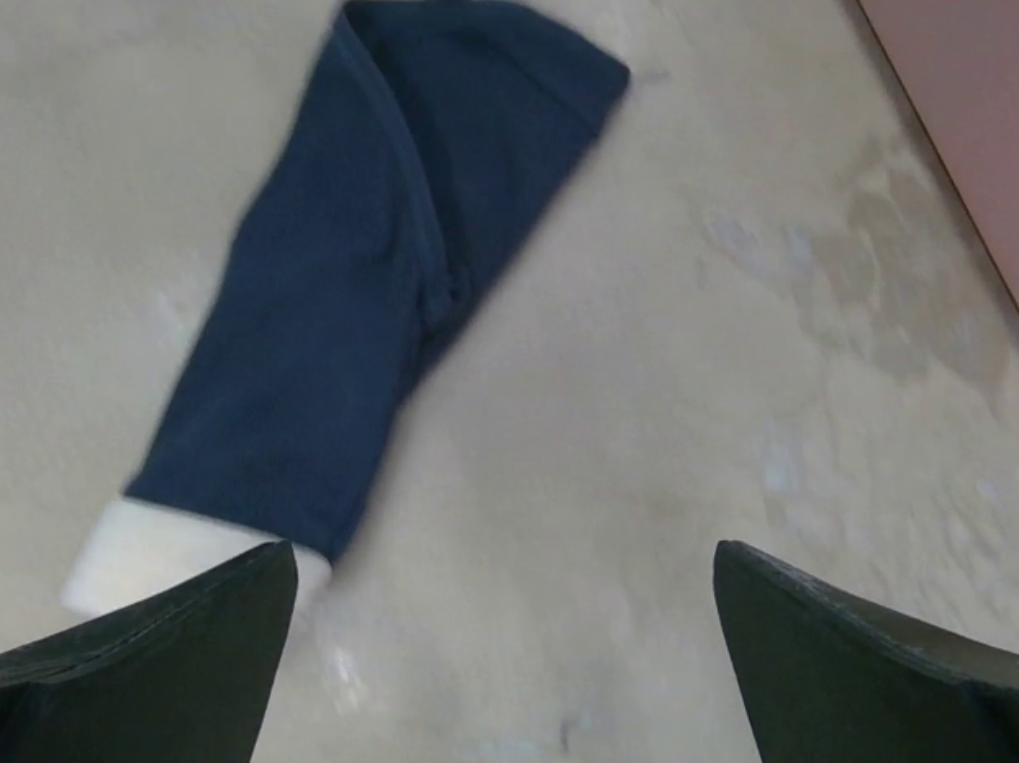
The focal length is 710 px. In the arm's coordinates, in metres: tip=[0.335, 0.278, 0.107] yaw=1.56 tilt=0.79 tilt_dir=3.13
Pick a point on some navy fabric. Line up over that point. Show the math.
Navy fabric: pixel (459, 95)
Going straight down, the gripper lands at: (503, 501)
Gap right in the image ≈ -0.013 m
Gap up in the image ≈ 0.136 m
Image right, in the arm's axes = (cos(yaw), sin(yaw)) = (cos(1.56), sin(1.56)) = (0.011, 1.000)
Image up, in the arm's axes = (-sin(yaw), cos(yaw)) = (-1.000, 0.011)
Move = gap right × image right + gap up × image up = -0.013 × (0.011, 1.000) + 0.136 × (-1.000, 0.011) = (-0.136, -0.012) m
New position = tip + move = (0.335, 0.278) + (-0.136, -0.012) = (0.199, 0.266) m
Length of the move = √((-0.136)² + (-0.012)²) = 0.137 m
Already lined up (within 0.02 m)? 0.137 ≥ 0.02, so no
